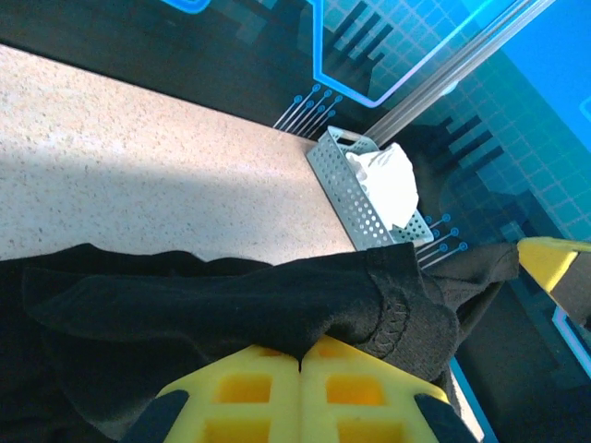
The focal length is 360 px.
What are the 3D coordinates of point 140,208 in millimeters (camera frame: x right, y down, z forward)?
(-193, -16, 447)

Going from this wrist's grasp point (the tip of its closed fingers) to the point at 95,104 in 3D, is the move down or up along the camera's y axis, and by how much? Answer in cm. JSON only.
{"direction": "up", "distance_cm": 19.3}

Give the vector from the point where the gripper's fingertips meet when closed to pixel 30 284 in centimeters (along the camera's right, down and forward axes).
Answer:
(-22.2, 1.9, 20.4)

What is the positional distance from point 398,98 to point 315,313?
857mm

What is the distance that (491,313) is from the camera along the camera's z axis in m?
0.731

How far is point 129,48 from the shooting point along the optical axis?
511mm

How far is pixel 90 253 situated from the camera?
363 mm

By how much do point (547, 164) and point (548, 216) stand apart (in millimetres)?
99

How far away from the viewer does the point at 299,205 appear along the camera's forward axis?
681 mm

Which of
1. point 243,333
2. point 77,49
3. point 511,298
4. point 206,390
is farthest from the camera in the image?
point 511,298

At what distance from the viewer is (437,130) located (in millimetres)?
830

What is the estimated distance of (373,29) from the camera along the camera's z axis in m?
0.642

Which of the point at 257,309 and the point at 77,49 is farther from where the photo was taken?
the point at 77,49

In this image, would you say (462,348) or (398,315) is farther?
(462,348)

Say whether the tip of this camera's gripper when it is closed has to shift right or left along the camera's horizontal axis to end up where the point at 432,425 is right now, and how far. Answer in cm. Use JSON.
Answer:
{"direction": "right", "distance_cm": 2.0}

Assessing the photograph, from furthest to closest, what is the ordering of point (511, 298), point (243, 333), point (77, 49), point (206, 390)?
point (511, 298), point (77, 49), point (243, 333), point (206, 390)

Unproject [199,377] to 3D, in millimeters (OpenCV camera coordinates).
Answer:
(-18, 30, 68)

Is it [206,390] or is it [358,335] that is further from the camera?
[358,335]

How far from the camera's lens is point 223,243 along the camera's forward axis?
1.661 ft

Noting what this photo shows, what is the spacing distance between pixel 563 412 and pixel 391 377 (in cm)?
80.1

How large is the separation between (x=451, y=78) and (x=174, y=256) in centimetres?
70.7

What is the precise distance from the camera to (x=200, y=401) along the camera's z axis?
0.061 metres

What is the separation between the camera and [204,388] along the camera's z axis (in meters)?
0.065

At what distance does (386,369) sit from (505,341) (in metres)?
0.784

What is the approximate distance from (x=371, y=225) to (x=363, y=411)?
2.141 ft

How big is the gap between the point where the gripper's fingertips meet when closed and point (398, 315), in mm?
29

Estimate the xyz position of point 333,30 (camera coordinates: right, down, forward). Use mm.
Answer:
(66, -328, 616)
